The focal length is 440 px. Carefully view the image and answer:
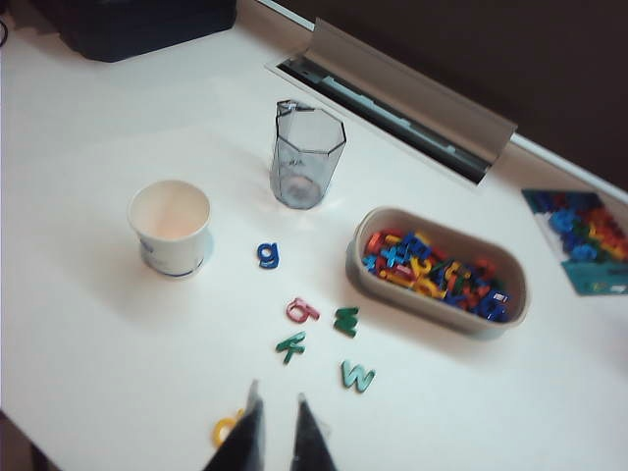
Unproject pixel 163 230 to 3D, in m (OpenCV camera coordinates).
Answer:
(-0.162, -0.004, 0.462)

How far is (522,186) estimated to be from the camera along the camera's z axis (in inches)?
25.71

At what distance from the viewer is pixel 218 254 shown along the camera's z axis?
48.6cm

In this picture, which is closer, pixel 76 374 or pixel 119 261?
pixel 76 374

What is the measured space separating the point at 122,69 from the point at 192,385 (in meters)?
0.487

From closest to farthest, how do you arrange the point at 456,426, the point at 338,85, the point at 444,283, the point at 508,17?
the point at 456,426
the point at 444,283
the point at 508,17
the point at 338,85

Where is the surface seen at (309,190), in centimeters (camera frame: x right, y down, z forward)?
(-1.2, -5.0, 51.8)

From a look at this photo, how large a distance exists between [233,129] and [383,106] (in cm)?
25.2

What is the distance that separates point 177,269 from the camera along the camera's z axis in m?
0.444

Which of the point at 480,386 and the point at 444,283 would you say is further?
the point at 444,283

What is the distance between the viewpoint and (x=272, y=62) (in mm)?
736

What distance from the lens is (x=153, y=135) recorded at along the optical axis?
1.911 ft

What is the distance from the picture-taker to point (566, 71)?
0.601 metres

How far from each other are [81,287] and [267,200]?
22.2cm

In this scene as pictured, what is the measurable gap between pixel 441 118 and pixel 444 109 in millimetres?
15

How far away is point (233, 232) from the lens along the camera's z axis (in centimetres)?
50.9

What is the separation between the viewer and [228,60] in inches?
28.23
